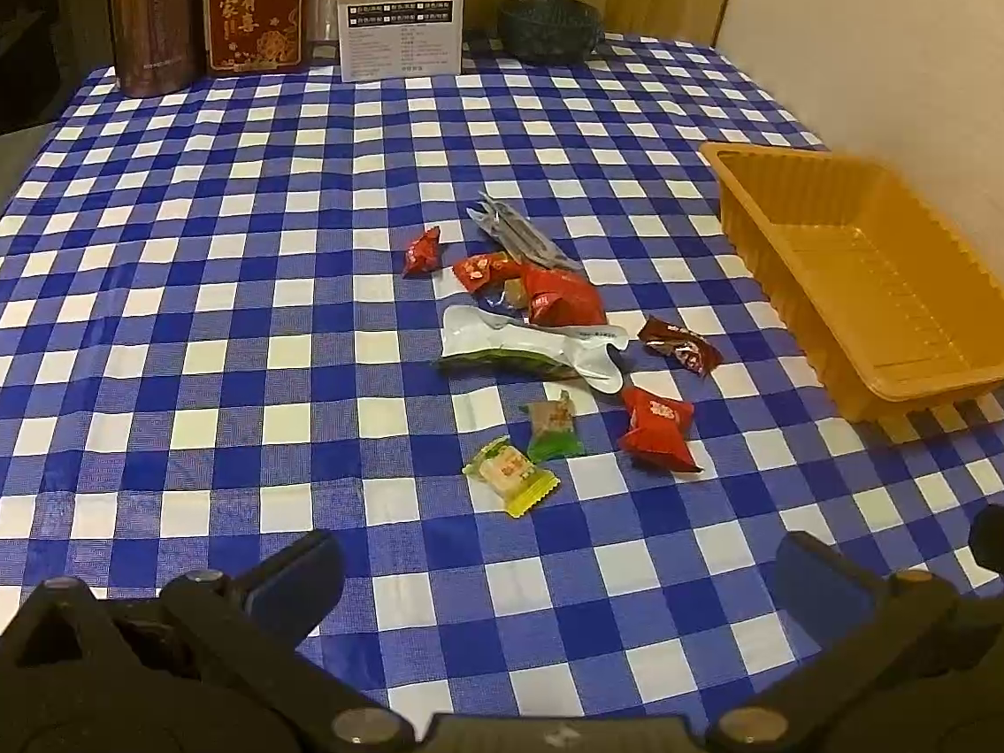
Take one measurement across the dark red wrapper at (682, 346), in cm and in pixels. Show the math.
Actual size ≈ 5.5 cm
Endpoints: (644, 326), (718, 365)
Size in the image = √((718 − 644)² + (365 − 326)²) = 84 px
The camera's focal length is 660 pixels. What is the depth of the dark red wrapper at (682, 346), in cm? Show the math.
Depth = focal length × actual size ÷ size in the image = 660 × 5.5 ÷ 84 = 43.2 cm
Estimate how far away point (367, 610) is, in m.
0.286
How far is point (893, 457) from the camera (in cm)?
39.4
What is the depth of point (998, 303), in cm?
44.4
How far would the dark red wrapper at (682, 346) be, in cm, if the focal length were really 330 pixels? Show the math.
Depth = focal length × actual size ÷ size in the image = 330 × 5.5 ÷ 84 = 21.6 cm
